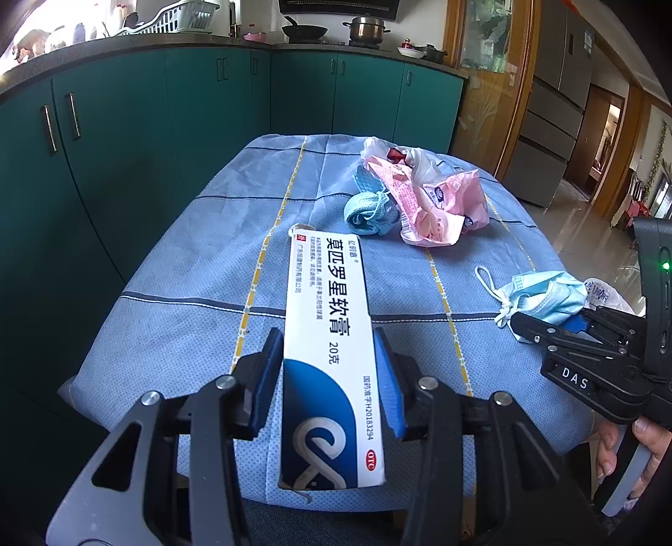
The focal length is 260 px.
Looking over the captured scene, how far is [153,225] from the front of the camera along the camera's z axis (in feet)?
1.94

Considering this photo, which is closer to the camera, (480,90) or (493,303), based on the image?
(493,303)

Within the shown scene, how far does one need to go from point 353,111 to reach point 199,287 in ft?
5.48

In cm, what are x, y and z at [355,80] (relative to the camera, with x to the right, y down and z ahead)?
(18.8, -120.1, 130.4)

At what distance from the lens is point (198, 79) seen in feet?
2.00

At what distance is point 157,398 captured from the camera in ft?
0.21

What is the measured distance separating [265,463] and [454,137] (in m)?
1.97

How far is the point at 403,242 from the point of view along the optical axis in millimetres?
258

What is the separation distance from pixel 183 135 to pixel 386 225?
746mm

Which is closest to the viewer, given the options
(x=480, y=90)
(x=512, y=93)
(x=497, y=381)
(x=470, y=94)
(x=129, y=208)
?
(x=497, y=381)

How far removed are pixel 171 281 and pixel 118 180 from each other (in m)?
0.45

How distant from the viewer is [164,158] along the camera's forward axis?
1.890 ft

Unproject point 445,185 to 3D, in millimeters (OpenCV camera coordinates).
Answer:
(125, -88, 238)

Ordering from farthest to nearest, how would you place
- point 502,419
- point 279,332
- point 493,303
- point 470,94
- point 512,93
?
point 470,94 > point 512,93 > point 493,303 > point 279,332 > point 502,419

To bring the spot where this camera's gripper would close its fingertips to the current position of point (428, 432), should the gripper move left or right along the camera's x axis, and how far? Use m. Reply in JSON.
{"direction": "right", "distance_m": 0.028}

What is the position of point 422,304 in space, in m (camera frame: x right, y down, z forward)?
(0.079, 0.028, 0.199)

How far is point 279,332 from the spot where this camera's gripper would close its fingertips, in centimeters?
2.8

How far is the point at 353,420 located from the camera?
89 mm

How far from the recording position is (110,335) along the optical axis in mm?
151

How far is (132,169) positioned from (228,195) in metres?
0.40

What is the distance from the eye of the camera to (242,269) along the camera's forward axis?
0.21 m

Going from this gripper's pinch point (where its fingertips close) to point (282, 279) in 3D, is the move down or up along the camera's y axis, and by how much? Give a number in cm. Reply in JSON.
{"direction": "up", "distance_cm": 2.8}

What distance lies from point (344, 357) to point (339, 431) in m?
0.03

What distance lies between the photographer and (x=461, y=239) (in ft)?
0.88

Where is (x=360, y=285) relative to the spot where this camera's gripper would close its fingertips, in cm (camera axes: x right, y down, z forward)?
(1.8, -2.7, 0.1)

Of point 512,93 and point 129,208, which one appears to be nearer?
point 129,208

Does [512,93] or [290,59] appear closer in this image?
[512,93]
